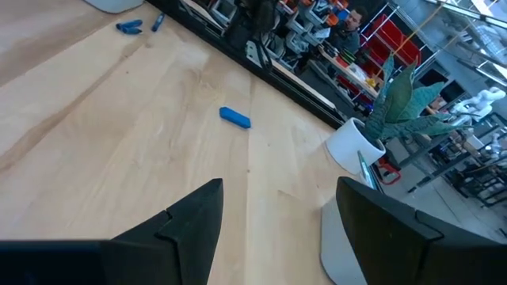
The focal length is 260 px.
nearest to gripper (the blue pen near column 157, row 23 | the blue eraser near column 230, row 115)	The blue eraser
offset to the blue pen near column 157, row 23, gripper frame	173 mm left, then 95 mm up, then 368 mm forward
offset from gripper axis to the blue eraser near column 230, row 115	47 mm left, then 35 mm down
